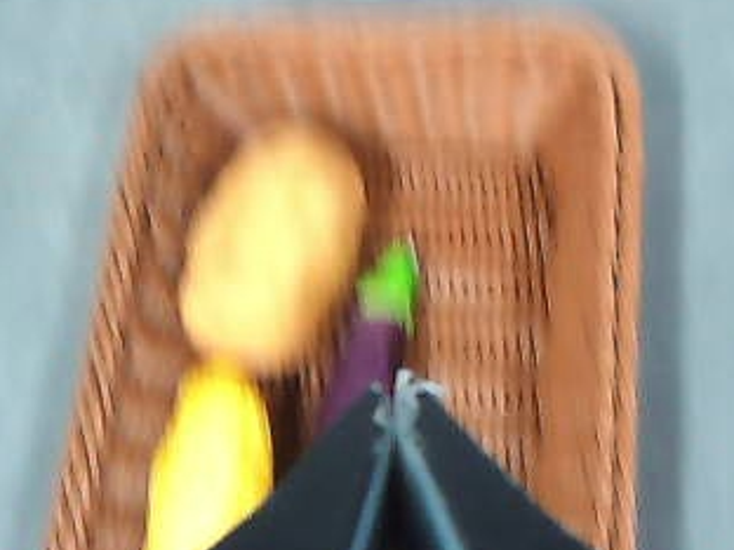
Q: The basket near <589, 257> — depth?
A: 15in
B: 8in
C: 26in
D: 47in
A: A
Q: The point at <469, 443> nearer to the lens than the point at <499, 299>?
A: No
B: Yes
A: B
Q: Which lies at the greater depth: the point at <704, 454> or the point at <325, 440>?
A: the point at <325, 440>
B: the point at <704, 454>
A: B
